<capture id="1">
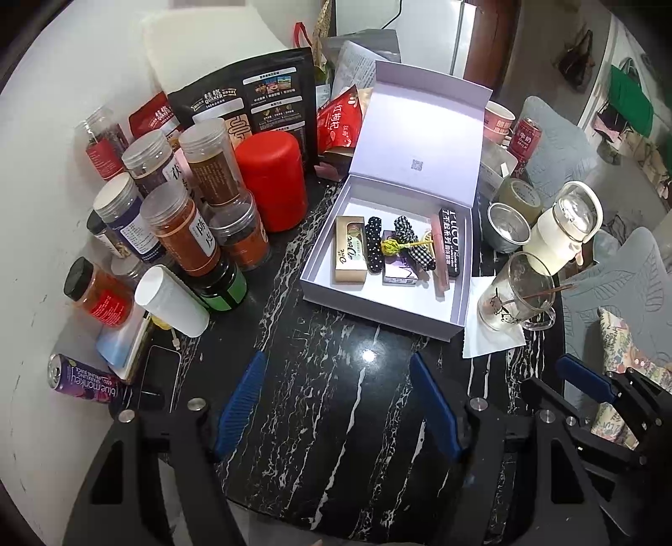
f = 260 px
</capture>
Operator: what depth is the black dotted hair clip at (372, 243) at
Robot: 0.387 meters.
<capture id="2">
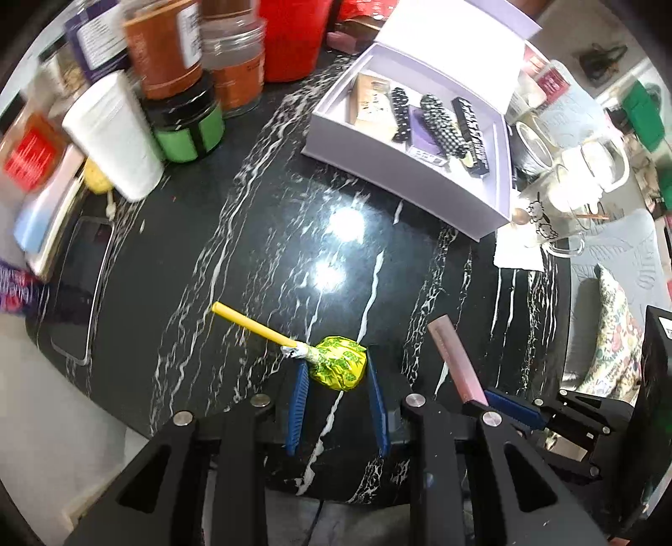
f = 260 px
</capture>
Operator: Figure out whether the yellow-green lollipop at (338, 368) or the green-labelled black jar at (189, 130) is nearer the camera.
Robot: The yellow-green lollipop.
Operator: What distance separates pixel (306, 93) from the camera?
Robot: 0.265 meters.
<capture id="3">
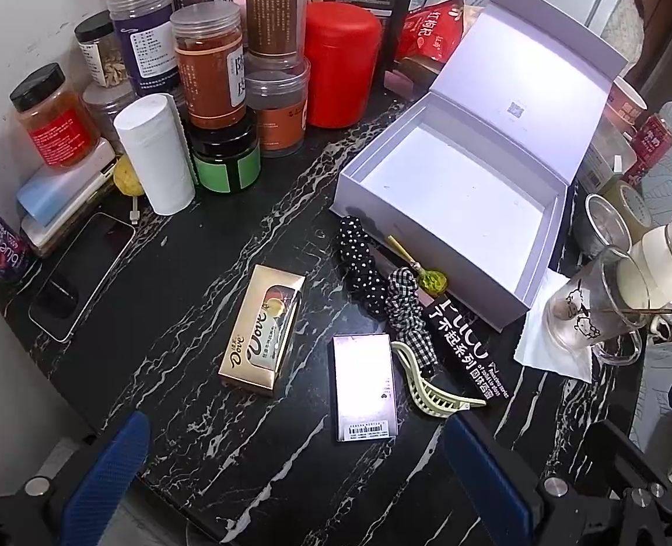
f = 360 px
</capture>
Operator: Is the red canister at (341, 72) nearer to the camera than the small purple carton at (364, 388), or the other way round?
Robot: The small purple carton.
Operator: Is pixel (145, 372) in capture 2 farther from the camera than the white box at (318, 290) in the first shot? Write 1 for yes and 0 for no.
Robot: 0
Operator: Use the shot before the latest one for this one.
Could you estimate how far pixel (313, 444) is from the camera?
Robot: 0.191 meters.
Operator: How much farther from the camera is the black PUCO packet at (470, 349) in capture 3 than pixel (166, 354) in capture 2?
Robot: 0.121 meters.
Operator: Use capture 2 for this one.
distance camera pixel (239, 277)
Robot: 0.208 meters.
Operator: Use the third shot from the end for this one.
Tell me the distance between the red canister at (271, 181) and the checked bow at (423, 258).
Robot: 0.243 meters.
